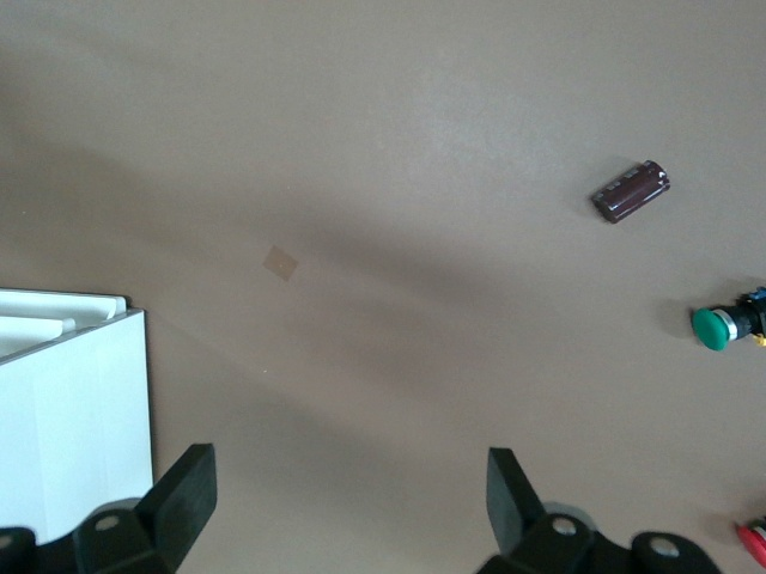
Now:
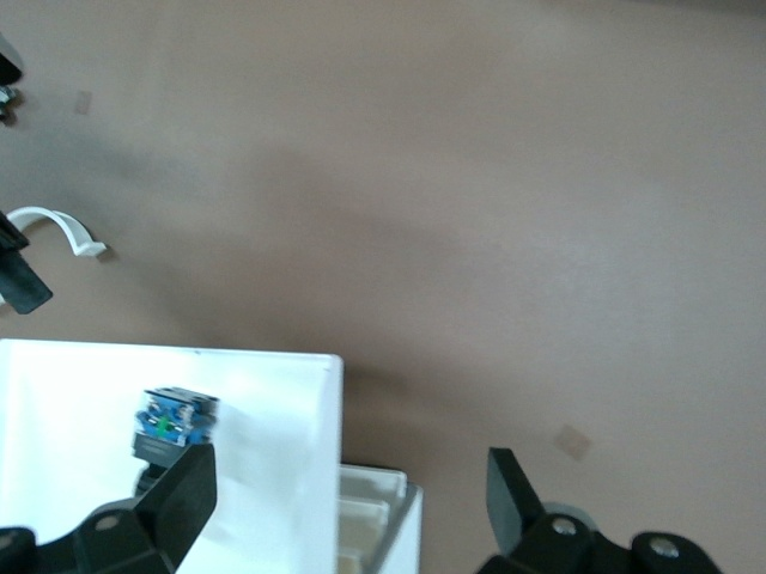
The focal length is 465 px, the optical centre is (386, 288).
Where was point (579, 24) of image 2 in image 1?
out of view
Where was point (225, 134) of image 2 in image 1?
out of view
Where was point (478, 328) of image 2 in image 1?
[186, 148]
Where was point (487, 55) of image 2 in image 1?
out of view
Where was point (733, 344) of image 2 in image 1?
[424, 162]
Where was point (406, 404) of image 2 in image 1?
[124, 231]
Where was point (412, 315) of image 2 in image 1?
[119, 135]
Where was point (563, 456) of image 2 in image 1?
[272, 276]
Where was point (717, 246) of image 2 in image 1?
[415, 56]
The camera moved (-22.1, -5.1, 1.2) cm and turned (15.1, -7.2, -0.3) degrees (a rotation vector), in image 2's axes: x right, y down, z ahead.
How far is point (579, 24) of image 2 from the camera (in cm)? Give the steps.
Match in image 1: out of view, so can't triangulate
Depth: about 45.0 cm
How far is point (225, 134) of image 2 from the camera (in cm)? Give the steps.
Match in image 1: out of view, so can't triangulate
Depth: about 53.6 cm
